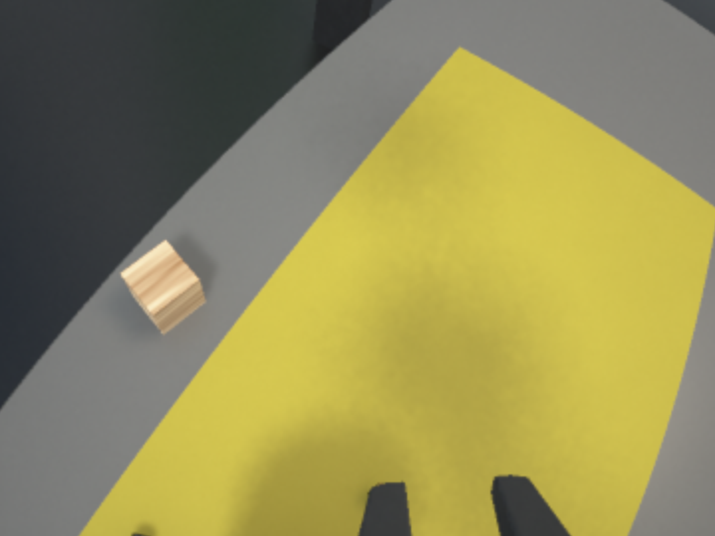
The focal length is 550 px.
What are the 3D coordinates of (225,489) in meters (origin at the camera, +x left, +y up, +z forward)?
(0.063, -0.106, 0.244)

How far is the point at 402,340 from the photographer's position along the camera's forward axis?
290 millimetres

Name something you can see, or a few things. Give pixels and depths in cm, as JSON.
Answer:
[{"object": "block", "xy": [163, 286], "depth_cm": 25.6}]

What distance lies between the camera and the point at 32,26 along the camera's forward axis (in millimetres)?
1553

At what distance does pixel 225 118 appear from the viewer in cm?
146.9

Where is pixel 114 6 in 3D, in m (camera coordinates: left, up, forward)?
(0.846, 0.894, 1.631)

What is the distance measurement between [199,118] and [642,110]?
1.283 m

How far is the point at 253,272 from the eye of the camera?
0.297m

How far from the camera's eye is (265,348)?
27.8cm

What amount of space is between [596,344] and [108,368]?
274 mm

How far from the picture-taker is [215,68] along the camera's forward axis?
154.9 cm

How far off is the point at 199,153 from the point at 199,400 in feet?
4.099

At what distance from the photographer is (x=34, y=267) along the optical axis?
3.937ft

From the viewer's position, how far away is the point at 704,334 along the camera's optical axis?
1.050ft
